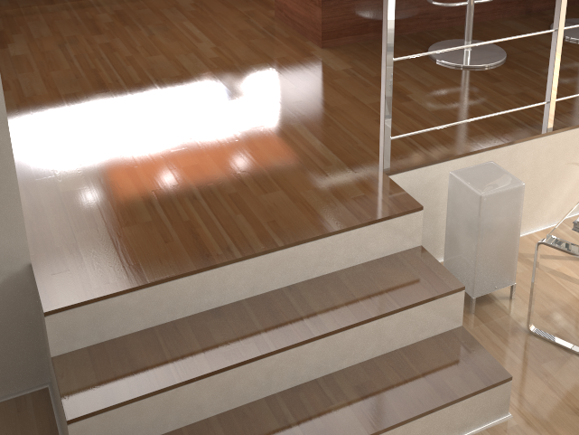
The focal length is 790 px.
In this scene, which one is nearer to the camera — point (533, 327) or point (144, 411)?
point (144, 411)

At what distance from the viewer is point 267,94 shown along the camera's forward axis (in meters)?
3.46

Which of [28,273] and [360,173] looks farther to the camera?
[360,173]

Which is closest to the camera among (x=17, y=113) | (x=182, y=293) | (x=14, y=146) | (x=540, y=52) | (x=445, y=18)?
(x=182, y=293)

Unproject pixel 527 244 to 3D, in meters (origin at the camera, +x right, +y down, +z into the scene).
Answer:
(0.97, 0.11, 3.23)

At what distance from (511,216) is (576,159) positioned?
2.23 ft

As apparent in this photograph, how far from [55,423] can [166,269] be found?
1.90 feet

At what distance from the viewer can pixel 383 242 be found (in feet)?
8.65

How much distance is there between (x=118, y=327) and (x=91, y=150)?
917mm

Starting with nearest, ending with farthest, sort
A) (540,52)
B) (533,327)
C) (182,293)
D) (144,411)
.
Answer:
(144,411) → (182,293) → (533,327) → (540,52)

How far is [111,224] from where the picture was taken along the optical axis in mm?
2593

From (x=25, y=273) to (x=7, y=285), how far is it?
0.06 metres

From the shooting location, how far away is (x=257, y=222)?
258 cm

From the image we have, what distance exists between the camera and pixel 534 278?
8.78 ft

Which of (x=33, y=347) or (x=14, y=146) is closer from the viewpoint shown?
(x=33, y=347)

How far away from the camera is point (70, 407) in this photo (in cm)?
216

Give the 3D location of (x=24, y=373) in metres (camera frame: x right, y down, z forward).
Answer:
(-0.81, 0.47, 2.61)

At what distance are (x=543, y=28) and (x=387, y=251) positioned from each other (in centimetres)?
216

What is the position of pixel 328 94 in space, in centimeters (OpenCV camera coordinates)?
(17, -54, 345)

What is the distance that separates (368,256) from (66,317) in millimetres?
950

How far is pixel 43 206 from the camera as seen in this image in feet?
8.85

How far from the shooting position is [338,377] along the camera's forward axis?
95.6 inches

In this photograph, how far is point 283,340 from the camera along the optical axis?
7.67 ft
